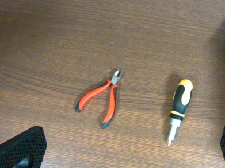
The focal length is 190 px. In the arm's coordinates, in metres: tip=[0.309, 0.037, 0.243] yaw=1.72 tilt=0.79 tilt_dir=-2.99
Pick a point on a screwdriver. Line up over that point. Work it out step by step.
Screwdriver: at (178, 107)
Spot straight below the gripper: (132, 134)
Offset right in the image ~ 0.079 m
Offset up in the image ~ 0.047 m
Image right, in the arm's axes = (cos(yaw), sin(yaw)) = (cos(1.72), sin(1.72)) = (-0.149, 0.989)
Image up, in the arm's axes = (-sin(yaw), cos(yaw)) = (-0.989, -0.149)
Move = offset right * image right + offset up * image up = 0.079 * (-0.149, 0.989) + 0.047 * (-0.989, -0.149) = (-0.058, 0.071) m
Goal = tip + move = (0.309, 0.037) + (-0.058, 0.071) = (0.251, 0.108) m
Distance to move = sqrt((-0.058)**2 + 0.071**2) = 0.092 m
Already lined up (within 0.02 m)? 0.092 >= 0.02, so no
